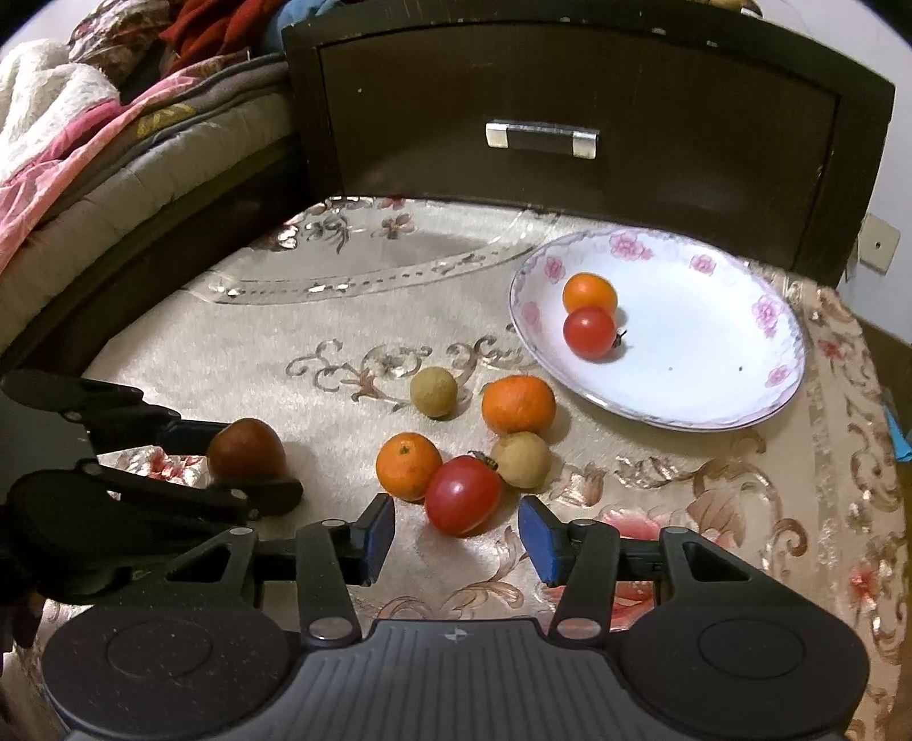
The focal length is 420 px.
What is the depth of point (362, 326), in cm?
27.5
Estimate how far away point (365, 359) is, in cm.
25.4
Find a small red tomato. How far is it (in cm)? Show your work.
Position in the image: (590, 332)
Edges: (563, 324), (615, 342)
Size in pixels = √((615 − 563)² + (342 − 324)²) = 55 px
True size ≈ 2.9 cm
Depth = focal length × true size ÷ size in pixels = 420 × 2.9 ÷ 55 = 22.1 cm
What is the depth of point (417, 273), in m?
0.308
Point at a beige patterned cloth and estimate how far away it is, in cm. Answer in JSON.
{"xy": [320, 318], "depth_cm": 28.5}
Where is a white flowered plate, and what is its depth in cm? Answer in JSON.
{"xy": [701, 365], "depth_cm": 21.2}
